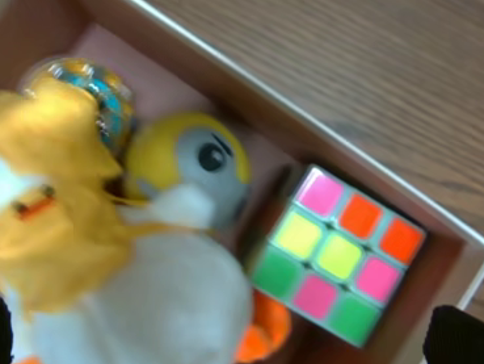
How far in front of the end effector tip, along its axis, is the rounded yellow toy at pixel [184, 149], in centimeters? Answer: About 9 centimeters, forward only.
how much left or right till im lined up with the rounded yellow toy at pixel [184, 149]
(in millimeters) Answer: Looks like 15 millimeters to the left.
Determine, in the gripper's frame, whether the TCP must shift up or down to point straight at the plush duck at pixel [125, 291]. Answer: In the gripper's frame, pointing straight at the plush duck at pixel [125, 291] requires the gripper to move down.
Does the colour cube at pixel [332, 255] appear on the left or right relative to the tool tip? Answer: My answer: right.
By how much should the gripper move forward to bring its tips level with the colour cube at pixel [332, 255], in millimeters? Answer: The colour cube at pixel [332, 255] is 70 millimeters ahead.
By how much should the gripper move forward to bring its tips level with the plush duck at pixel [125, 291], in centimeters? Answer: Something like 3 centimeters.
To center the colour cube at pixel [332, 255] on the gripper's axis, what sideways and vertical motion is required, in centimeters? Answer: To center the colour cube at pixel [332, 255] on the tool axis, the gripper moves 5 centimeters to the right and 4 centimeters down.
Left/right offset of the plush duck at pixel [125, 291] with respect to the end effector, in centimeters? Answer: 3 centimeters to the left, approximately.
